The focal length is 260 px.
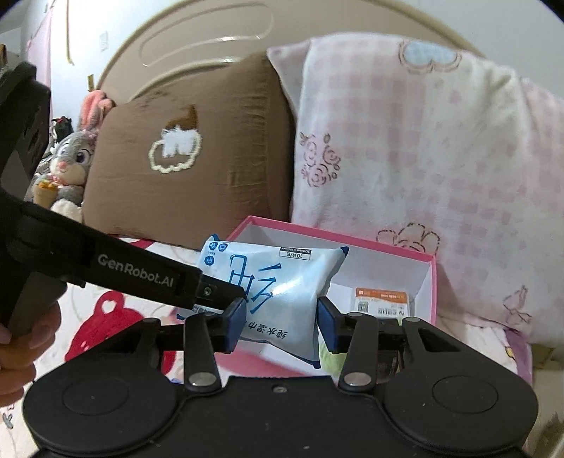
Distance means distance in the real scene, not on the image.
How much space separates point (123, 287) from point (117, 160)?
57.9cm

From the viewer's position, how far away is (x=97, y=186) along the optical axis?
0.55 m

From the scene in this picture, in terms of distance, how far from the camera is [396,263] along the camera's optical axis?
1.126 feet

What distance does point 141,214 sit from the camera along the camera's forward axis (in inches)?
20.17

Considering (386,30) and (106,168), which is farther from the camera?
(106,168)

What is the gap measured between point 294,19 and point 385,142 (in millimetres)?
274

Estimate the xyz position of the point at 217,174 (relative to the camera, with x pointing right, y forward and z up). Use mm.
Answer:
(-98, 401, 111)

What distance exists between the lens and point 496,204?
0.24 m

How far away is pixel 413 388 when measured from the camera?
4.9cm

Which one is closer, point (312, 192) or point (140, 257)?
point (140, 257)

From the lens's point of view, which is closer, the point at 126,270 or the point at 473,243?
the point at 126,270

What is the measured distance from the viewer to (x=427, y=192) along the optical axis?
11.45 inches

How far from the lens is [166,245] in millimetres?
539

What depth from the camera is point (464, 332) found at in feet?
1.03

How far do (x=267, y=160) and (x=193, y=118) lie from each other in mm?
155

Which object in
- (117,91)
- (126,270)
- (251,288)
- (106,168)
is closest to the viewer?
(126,270)

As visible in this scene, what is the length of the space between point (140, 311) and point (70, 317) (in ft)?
0.61

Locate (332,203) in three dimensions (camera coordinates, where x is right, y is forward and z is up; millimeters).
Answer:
(74, 360, 57)

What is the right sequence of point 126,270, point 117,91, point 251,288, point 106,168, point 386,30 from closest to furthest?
1. point 126,270
2. point 251,288
3. point 386,30
4. point 106,168
5. point 117,91

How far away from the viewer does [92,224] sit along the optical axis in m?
0.59

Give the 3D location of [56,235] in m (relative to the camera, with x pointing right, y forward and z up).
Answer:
(-0.079, 0.068, 0.003)

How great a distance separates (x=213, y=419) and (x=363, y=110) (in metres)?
0.33

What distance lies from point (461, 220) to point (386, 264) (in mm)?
125
